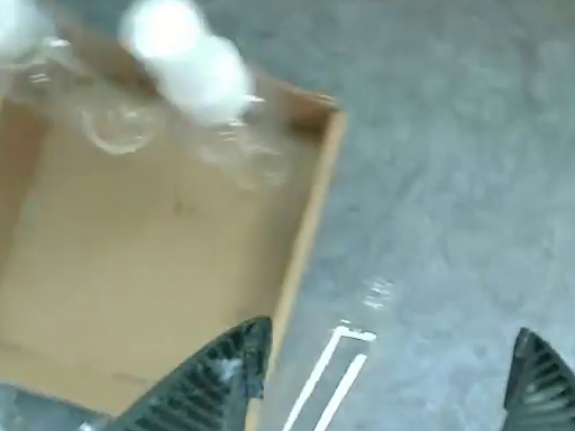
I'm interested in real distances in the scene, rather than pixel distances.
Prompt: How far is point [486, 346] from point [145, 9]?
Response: 8.4 inches

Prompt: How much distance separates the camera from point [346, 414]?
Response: 9.8 inches

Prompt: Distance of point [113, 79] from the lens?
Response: 10.6 inches

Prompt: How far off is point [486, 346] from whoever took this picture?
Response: 9.7 inches

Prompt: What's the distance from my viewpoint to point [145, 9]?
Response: 5.1 inches

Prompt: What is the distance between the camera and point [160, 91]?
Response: 10.6 inches

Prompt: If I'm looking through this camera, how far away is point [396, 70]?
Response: 10.4 inches

